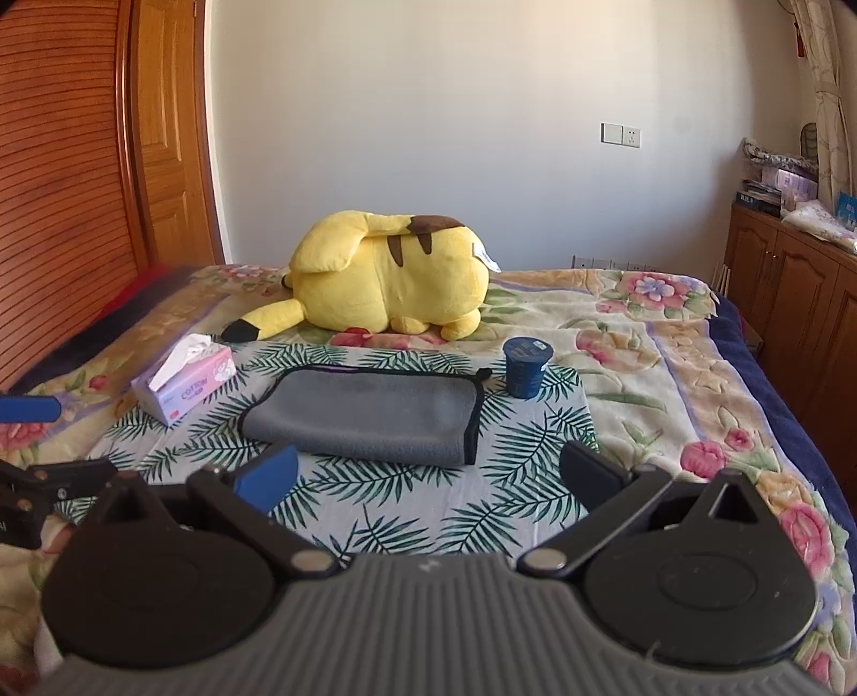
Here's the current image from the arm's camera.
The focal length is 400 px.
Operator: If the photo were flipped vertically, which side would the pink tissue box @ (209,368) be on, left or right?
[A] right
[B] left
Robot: B
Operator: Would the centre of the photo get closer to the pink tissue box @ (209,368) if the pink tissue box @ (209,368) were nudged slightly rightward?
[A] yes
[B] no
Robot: A
